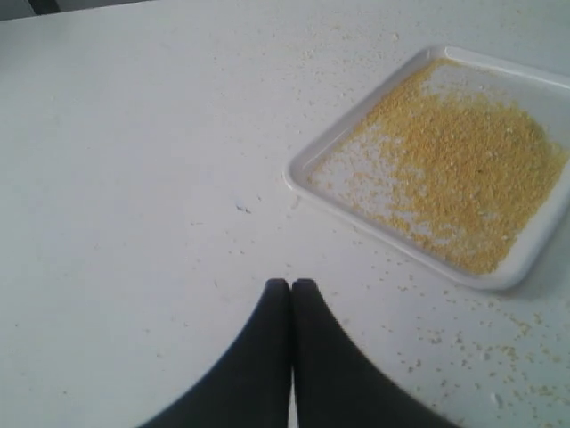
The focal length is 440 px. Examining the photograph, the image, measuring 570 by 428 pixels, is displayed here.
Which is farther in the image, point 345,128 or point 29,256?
point 345,128

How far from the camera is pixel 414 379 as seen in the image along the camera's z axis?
0.804 ft

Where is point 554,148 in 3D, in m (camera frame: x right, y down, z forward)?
(0.217, -0.037, 0.355)

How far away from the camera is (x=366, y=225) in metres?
0.318

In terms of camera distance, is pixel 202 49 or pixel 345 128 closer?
pixel 345 128

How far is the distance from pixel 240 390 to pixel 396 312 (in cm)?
22.4

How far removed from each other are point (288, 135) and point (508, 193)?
190mm

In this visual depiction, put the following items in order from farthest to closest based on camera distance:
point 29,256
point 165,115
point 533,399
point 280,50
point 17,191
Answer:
point 280,50 > point 165,115 > point 17,191 > point 29,256 > point 533,399

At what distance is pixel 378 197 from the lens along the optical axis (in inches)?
13.41

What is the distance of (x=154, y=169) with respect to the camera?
39.5 centimetres

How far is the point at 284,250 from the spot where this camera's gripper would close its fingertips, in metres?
0.197

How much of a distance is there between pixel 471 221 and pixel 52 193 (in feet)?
1.134

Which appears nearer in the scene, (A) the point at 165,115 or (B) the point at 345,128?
(B) the point at 345,128

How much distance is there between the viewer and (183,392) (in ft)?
0.832

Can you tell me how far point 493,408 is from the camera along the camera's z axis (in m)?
0.231

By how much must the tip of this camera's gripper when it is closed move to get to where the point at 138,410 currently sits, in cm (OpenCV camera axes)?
(-8.3, 9.0, 13.0)

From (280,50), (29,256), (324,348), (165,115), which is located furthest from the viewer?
(280,50)

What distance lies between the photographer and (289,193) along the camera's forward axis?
0.357 m

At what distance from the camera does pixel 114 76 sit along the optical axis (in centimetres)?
52.4

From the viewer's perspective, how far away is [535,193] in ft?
1.070

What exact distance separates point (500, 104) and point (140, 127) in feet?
1.128

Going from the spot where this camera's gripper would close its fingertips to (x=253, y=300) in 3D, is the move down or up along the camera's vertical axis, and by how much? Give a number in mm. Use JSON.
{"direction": "down", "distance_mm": 39}

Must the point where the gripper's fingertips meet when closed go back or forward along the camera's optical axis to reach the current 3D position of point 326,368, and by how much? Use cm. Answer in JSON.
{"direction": "back", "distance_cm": 4.5}

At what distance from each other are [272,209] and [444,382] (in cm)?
16.9

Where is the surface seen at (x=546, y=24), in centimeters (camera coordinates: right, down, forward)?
(29.3, -18.9, 49.4)

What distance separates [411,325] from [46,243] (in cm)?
27.7

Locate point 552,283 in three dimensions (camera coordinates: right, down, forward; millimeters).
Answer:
(169, 56, 278)
